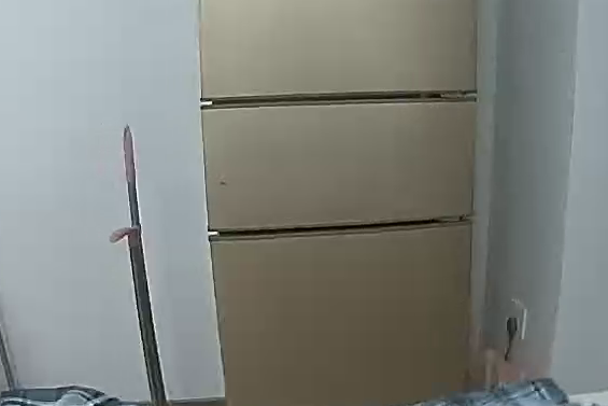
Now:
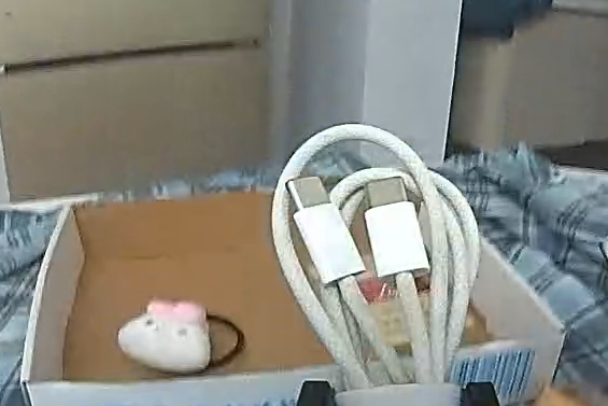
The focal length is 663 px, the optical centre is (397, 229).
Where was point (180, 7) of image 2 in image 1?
[388, 185]
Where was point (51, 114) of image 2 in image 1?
[263, 280]
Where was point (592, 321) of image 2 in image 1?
out of view
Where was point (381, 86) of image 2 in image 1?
[578, 256]
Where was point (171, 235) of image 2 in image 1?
out of view
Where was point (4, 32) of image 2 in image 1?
[219, 200]
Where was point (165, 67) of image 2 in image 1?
[373, 241]
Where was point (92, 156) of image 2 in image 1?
[300, 319]
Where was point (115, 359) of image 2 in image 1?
out of view
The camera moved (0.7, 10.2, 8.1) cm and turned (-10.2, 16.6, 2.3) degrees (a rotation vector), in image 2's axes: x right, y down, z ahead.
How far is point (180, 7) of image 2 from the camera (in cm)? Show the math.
In image 1: (388, 185)
Lens distortion: too large to triangulate
Estimated depth ≈ 109.9 cm
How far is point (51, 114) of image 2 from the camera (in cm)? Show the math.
In image 1: (263, 280)
Lens distortion: too large to triangulate
Estimated depth ≈ 105.6 cm
